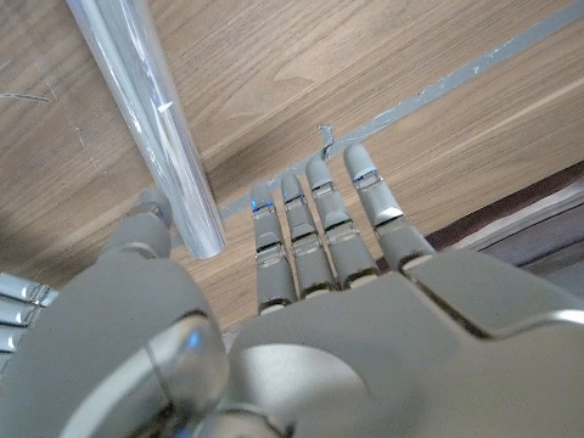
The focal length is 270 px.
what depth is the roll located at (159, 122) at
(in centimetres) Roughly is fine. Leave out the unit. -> 21
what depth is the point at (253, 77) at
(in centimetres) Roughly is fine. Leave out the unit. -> 25
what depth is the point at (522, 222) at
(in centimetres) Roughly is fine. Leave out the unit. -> 46
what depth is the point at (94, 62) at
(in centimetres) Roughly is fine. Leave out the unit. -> 20
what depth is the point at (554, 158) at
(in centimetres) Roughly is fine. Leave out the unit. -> 46
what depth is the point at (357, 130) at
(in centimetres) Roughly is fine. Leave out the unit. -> 32
